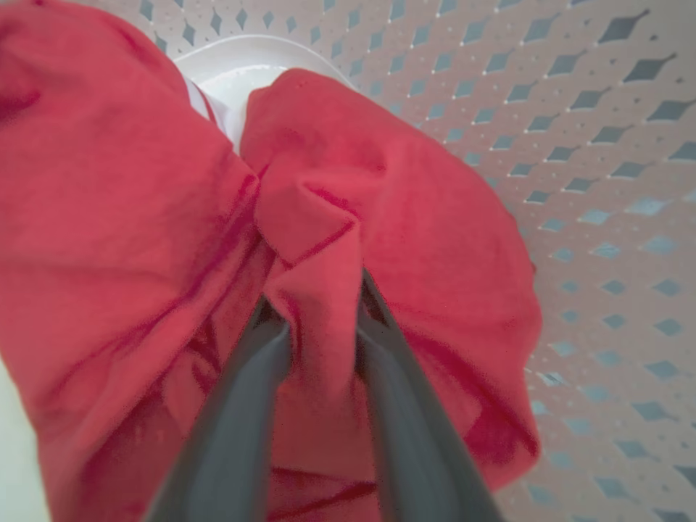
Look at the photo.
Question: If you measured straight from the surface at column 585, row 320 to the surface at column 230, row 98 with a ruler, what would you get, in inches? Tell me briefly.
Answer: 6.5in or so.

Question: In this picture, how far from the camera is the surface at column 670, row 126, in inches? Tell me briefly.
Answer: Somewhere near 3.6in.

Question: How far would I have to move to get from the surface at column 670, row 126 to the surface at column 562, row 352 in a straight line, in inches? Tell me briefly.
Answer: About 3.1in apart.

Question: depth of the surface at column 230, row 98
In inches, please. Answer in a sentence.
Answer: The camera is 5.9in from the surface at column 230, row 98.

